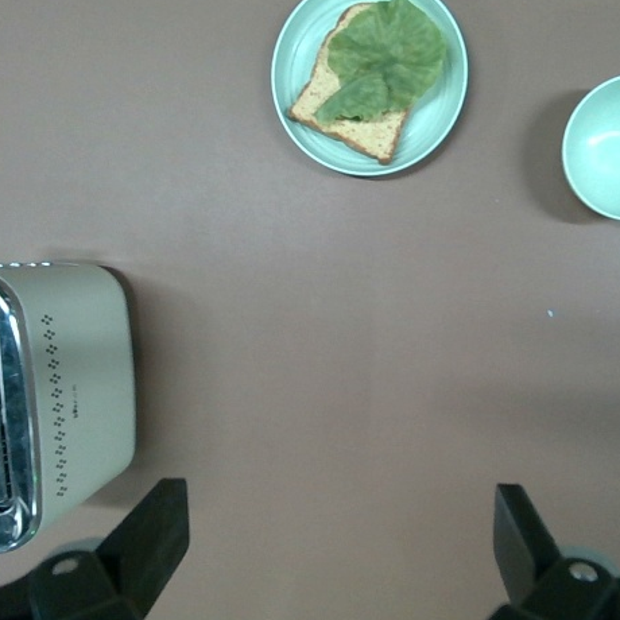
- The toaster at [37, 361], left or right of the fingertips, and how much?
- Left by 28 centimetres
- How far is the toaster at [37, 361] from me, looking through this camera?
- 45 centimetres
